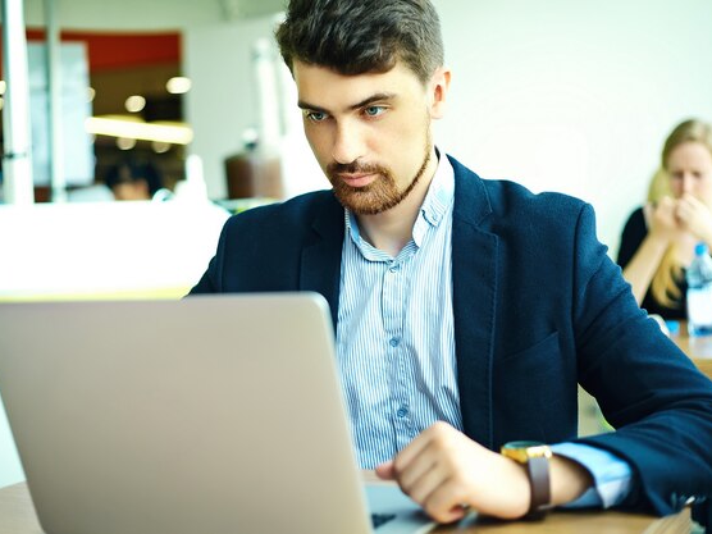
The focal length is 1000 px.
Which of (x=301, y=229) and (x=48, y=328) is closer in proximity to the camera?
(x=48, y=328)

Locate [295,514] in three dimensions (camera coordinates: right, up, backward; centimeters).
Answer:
(-5, -21, -85)

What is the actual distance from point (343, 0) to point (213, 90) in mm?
6000

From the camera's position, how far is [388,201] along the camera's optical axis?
1473 millimetres

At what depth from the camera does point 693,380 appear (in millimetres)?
1218

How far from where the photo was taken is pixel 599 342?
4.45ft

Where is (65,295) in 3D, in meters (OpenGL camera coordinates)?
(-0.67, -0.07, -2.30)

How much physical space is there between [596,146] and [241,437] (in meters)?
5.04

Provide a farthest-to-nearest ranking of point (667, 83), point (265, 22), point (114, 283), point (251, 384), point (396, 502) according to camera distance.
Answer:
point (265, 22), point (667, 83), point (114, 283), point (396, 502), point (251, 384)

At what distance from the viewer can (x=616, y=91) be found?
18.0 feet

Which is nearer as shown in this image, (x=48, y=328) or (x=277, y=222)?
(x=48, y=328)

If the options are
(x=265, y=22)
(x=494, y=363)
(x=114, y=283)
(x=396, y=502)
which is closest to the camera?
(x=396, y=502)

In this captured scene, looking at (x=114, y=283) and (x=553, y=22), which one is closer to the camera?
(x=114, y=283)

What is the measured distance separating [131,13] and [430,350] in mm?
8022

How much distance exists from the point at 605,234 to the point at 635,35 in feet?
3.56

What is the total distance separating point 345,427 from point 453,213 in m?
0.79

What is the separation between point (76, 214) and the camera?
239cm

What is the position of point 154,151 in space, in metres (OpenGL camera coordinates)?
(-3.86, 2.20, -19.02)

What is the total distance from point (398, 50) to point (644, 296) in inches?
85.6

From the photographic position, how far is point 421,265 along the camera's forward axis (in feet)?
5.09

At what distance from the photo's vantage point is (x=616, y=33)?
5.45 metres

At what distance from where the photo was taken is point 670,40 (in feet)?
17.1

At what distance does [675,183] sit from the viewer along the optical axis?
3504 millimetres
